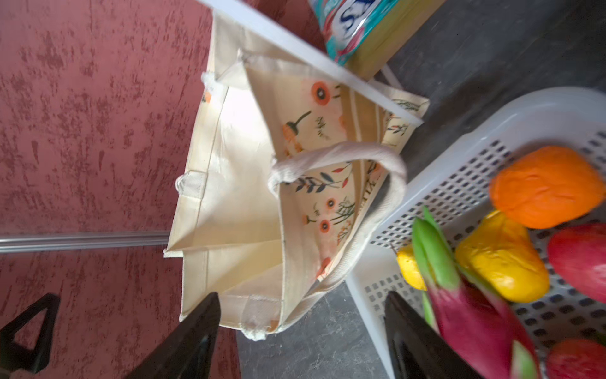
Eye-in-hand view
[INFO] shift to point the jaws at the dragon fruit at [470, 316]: right 15.6 cm; down 9.9 cm
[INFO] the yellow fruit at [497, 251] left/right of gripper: right
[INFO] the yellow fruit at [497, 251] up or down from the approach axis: down
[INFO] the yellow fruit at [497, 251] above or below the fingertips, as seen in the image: above
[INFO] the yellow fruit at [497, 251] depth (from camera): 20.2 cm
